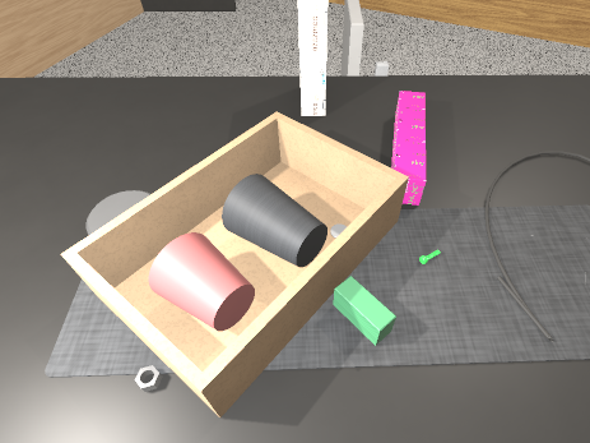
Report the depth value at the block @ (363, 310). Report lengths in millimetres. Number only.
Answer: 364
Estimate the distance between the camera and the surface at (430, 392). Report lengths in millimetres. Number only.
Answer: 345
What's the distance between the surface at (430, 392) and the box @ (312, 40) (millimetres)? Number only.
Answer: 470
Between the surface at (237, 364) and the box @ (312, 40), how much farther out is the latter (millimetres)? Number only.
Answer: 240
the cup @ (273, 221) further than 300 mm from cam
True or false?
Answer: true
